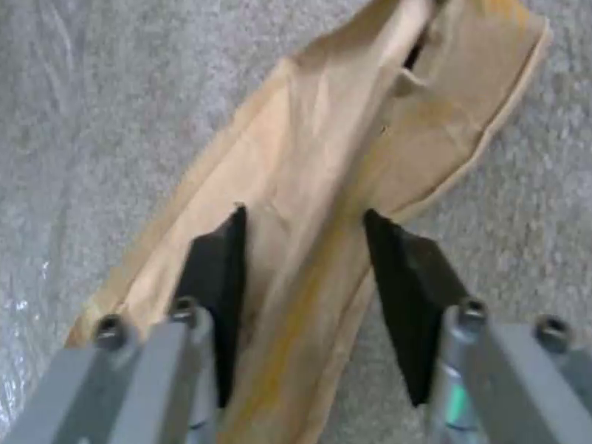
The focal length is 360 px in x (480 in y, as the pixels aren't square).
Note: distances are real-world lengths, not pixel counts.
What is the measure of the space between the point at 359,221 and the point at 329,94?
3.8 cm

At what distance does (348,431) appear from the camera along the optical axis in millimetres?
149

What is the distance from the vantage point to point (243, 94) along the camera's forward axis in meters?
0.177

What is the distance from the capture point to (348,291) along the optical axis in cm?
13.9

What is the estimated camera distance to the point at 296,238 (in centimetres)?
12.6

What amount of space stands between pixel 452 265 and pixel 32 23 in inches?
10.67

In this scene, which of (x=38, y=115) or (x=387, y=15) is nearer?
(x=387, y=15)

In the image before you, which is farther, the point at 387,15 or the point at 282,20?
the point at 282,20

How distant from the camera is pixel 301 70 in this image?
0.144 m

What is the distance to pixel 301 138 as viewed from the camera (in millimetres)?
138

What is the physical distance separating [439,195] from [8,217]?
0.808 feet

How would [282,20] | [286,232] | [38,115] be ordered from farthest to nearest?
[38,115] > [282,20] > [286,232]

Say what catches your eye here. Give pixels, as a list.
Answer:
- crumpled brown paper (364, 119)

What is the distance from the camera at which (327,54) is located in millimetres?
141

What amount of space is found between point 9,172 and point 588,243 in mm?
302

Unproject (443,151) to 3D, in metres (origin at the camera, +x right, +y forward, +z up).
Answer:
(0.054, 0.137, 0.020)

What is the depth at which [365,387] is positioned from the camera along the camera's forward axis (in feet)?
0.484

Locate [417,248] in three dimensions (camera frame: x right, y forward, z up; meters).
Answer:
(0.034, 0.103, -0.006)
